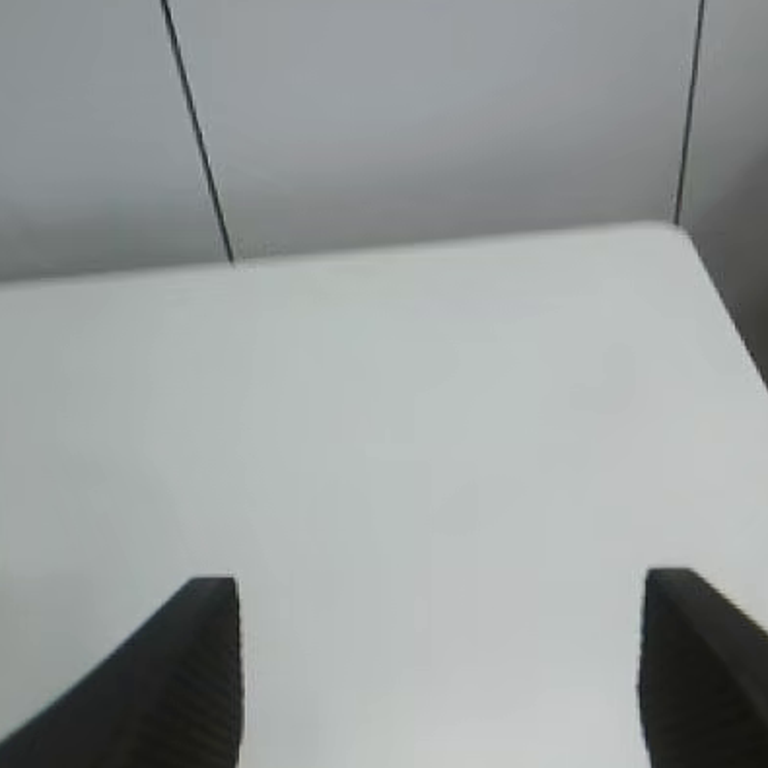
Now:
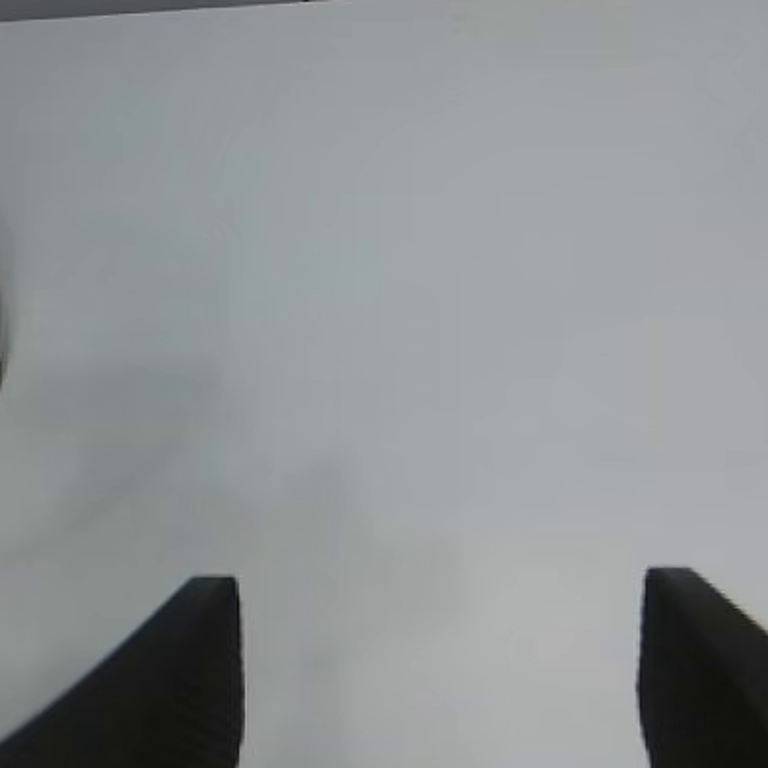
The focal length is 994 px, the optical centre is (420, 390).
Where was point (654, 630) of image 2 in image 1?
on the gripper
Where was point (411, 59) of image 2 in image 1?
[324, 307]
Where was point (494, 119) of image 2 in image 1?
[397, 356]
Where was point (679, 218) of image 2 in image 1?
[552, 434]
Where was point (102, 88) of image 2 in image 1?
[56, 340]
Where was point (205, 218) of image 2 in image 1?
[154, 451]
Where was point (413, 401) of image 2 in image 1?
[343, 601]
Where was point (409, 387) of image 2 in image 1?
[339, 589]
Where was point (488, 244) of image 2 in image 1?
[399, 462]
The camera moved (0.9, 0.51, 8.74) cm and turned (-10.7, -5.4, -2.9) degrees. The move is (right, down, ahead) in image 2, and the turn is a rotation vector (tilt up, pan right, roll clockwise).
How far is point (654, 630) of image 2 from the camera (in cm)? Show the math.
In image 1: it moves with the camera, so can't triangulate
Depth by eye ≈ 11.4 cm
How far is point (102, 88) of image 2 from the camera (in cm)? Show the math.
In image 1: (56, 340)
Lens distortion: small
Corrected for the turn = (56, 340) rotated by (10.7, 5.4, 2.9) degrees = (158, 138)
Disparity in x = 158 - 102 = 56 px
Pixels from centre = 158 - 420 = -262 px
Depth = (focal length * move right - pixels from centre * move ahead) / disparity = (994 * 0.9 - (-262) * 8.74) / 56 = (894.6 - (-2289.88)) / 56 = 3184.48 / 56 = 56.9 cm
